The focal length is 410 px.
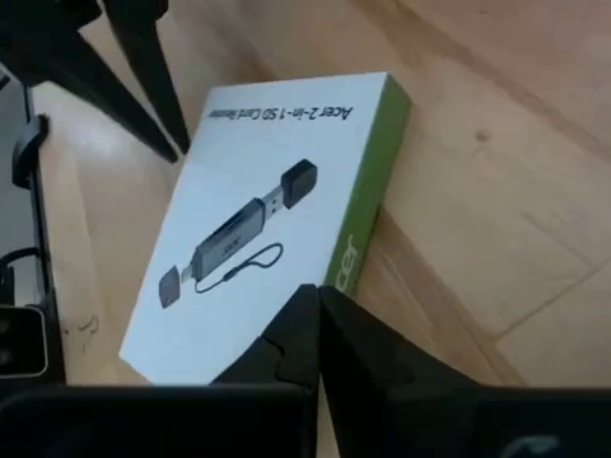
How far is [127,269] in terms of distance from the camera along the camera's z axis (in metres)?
0.176

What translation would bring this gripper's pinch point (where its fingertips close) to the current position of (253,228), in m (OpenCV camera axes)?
(-0.018, -0.019, 0.010)

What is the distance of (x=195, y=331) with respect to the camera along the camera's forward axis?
12.2 cm

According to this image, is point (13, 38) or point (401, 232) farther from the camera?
point (13, 38)

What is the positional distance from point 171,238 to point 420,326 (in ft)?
0.289

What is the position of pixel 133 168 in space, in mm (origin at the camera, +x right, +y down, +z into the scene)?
(-84, -29, 196)

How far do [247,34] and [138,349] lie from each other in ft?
0.423

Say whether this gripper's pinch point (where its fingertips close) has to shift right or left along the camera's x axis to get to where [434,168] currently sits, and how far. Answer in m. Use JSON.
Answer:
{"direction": "right", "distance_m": 0.030}

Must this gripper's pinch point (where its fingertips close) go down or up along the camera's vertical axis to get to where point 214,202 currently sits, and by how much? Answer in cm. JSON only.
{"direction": "up", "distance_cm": 2.8}

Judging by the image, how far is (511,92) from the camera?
0.331 ft

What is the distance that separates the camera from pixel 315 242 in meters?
0.107

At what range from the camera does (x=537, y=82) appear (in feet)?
0.322

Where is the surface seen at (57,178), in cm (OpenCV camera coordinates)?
(-15.3, -3.1, 24.5)

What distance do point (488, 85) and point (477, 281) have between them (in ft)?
0.160

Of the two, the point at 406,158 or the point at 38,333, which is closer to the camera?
the point at 406,158

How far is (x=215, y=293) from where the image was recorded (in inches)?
4.80

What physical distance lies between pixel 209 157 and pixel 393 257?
7.3 cm

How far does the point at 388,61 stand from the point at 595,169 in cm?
6.2

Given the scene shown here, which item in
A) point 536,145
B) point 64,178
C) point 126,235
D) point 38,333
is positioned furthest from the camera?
point 64,178

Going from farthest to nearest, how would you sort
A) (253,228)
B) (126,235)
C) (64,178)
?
1. (64,178)
2. (126,235)
3. (253,228)

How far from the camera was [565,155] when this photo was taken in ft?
0.299

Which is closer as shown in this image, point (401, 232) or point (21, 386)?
point (401, 232)

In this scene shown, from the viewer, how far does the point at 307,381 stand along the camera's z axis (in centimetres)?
6.0

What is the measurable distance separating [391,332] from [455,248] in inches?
1.17

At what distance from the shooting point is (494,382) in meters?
0.086

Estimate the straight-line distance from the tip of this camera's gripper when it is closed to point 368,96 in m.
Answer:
0.056

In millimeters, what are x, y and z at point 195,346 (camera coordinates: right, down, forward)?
(-33, 35, 120)
